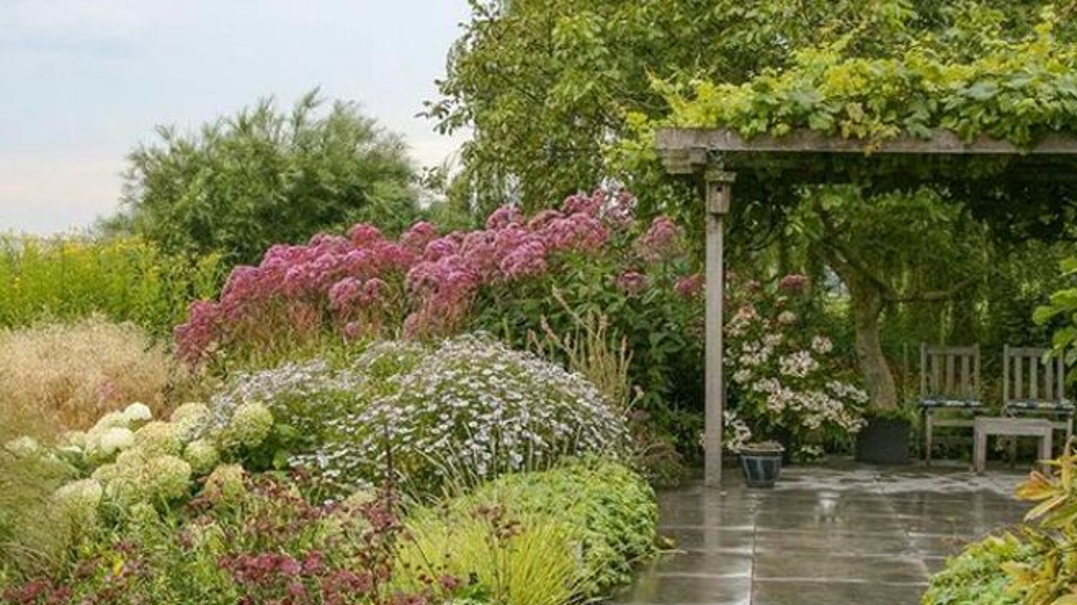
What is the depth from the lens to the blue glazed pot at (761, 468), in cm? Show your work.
Edges: (738, 458), (783, 458)
Actual span parallel to the image plane ≈ 28.5 cm
Apparent span = 783 − 738 = 45 px
Focal length ≈ 1360 px
Distance from the camera = focal length × actual span / apparent span = 1360 × 28.5 / 45 = 861.3 cm
